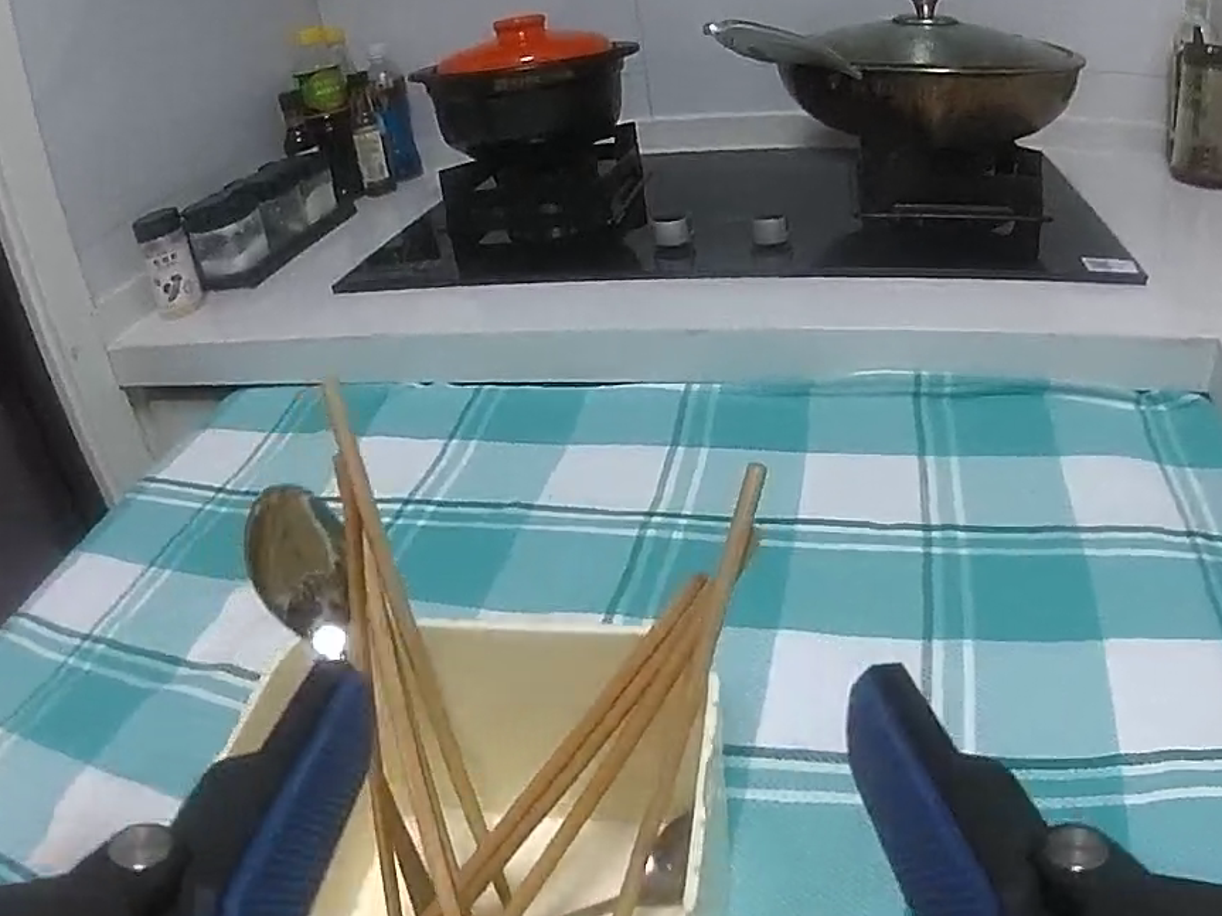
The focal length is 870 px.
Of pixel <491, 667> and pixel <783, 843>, pixel <491, 667> is higher.
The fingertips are 23 centimeters off the table.
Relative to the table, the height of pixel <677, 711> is 11 centimeters.
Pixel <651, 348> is 3 centimeters above the table.
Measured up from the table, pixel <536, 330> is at 5 centimeters.
